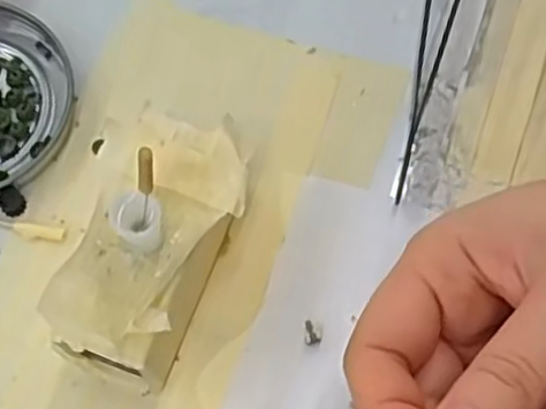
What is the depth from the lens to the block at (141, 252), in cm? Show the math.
Opposite edges: (219, 126), (116, 376)
Real span across the line of sight: about 8.5 cm
Apparent span = sqrt((219 - 116)^2 + (376 - 126)^2) = 270 px
Focal length: about 770 px
Distance from the camera = focal length * real span / apparent span = 770 * 8.5 / 270 = 24.2 cm
